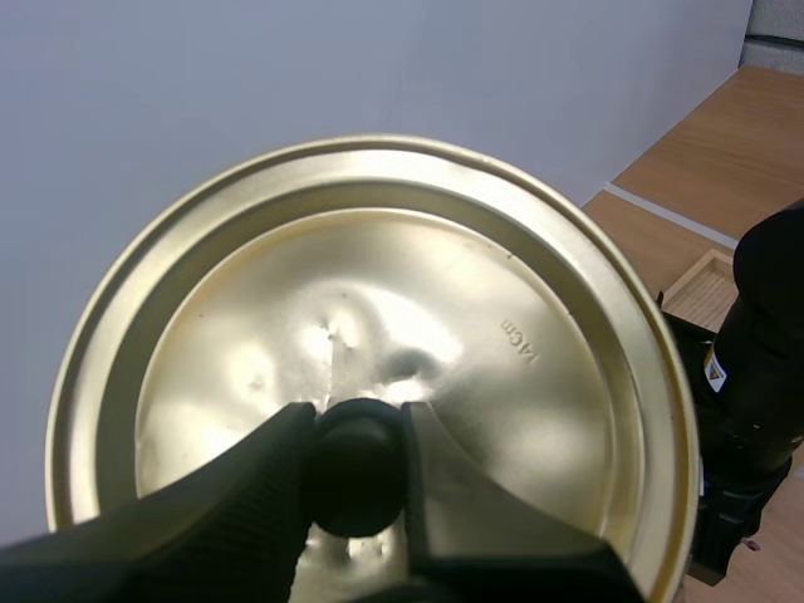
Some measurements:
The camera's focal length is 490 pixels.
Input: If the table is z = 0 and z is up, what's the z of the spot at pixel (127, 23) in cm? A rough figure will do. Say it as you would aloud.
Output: thirty-nine centimetres
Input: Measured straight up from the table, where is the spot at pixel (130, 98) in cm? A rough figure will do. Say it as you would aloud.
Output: thirty-six centimetres
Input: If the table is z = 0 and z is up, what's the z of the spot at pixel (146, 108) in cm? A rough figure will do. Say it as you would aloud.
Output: thirty-five centimetres
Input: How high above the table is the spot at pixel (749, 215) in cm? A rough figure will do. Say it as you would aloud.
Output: zero centimetres
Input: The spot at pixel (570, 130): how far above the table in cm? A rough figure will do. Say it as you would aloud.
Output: twelve centimetres
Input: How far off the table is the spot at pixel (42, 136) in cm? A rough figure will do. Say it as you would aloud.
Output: thirty-seven centimetres
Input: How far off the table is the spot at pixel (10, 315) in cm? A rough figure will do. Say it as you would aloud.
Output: thirty-one centimetres
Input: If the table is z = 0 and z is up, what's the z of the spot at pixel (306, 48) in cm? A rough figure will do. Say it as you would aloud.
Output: thirty-three centimetres
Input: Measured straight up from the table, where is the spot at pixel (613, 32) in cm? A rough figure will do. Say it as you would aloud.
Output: eighteen centimetres
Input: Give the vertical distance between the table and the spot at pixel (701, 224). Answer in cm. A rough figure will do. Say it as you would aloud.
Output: zero centimetres
